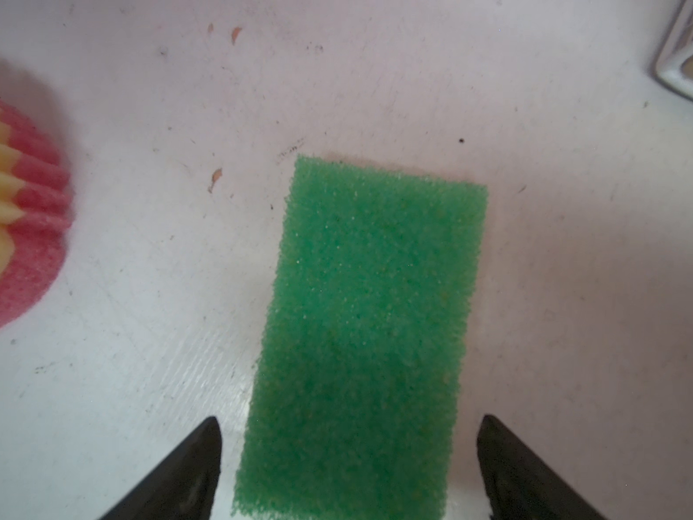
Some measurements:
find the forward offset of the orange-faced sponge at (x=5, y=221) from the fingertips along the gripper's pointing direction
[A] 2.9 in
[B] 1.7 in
B
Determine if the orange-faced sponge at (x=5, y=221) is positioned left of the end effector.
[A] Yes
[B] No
A
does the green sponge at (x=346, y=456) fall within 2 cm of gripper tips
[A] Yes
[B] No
A
